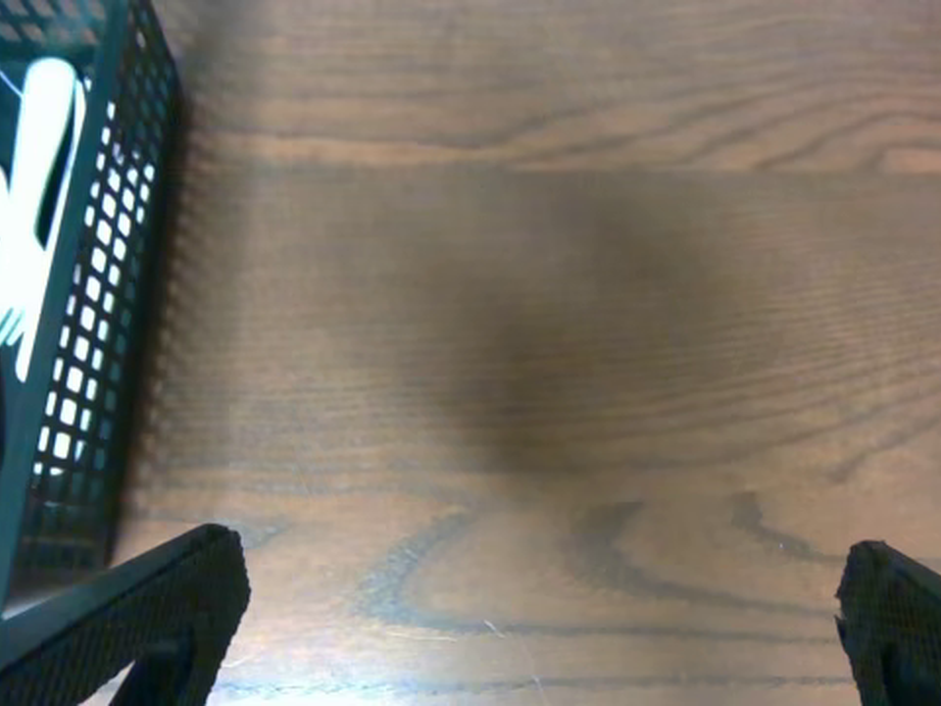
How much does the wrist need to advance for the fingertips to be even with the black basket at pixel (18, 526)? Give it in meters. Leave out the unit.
0.076
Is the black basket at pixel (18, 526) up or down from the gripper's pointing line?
down
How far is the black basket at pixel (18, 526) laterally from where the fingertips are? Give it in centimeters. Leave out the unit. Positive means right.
-15.5
